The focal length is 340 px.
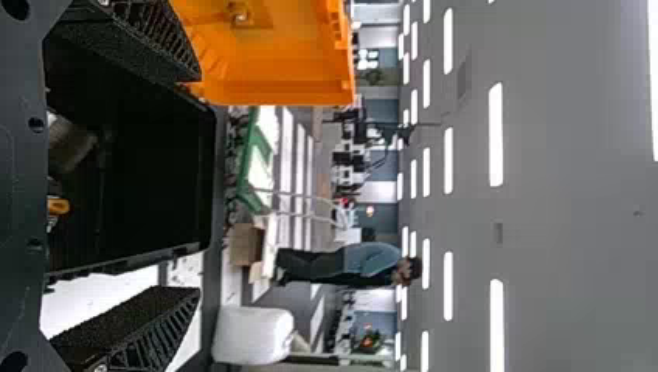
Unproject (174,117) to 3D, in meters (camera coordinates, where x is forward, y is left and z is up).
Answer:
(0.404, 0.186, 0.082)

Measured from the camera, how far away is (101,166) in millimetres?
406

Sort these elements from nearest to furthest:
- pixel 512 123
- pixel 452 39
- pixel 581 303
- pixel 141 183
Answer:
pixel 141 183, pixel 581 303, pixel 512 123, pixel 452 39

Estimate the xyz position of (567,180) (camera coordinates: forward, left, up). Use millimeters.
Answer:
(2754, -1965, 33)

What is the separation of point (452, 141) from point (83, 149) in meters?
6.754

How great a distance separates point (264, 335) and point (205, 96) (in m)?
2.278

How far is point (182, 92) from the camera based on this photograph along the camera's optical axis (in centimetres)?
35.0

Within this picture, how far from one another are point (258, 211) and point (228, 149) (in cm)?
56.6

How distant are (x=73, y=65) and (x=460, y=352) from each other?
6.527 m

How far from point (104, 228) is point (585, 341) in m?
3.182

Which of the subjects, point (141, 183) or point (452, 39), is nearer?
point (141, 183)

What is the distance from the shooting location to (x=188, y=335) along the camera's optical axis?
2.078 meters

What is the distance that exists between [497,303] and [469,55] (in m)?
3.903

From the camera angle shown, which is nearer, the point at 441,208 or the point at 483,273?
the point at 483,273

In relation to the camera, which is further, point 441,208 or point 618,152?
point 441,208

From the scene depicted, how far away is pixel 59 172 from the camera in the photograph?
13.65 inches

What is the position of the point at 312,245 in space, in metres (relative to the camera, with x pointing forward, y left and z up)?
(7.062, 0.344, -1.284)

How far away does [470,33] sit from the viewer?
18.082 feet

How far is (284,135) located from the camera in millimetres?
4457

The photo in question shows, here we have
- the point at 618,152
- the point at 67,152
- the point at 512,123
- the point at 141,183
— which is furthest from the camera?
the point at 512,123

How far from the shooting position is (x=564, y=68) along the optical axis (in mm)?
2871

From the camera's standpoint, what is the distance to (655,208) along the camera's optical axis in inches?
74.90

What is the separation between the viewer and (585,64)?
2.577 meters
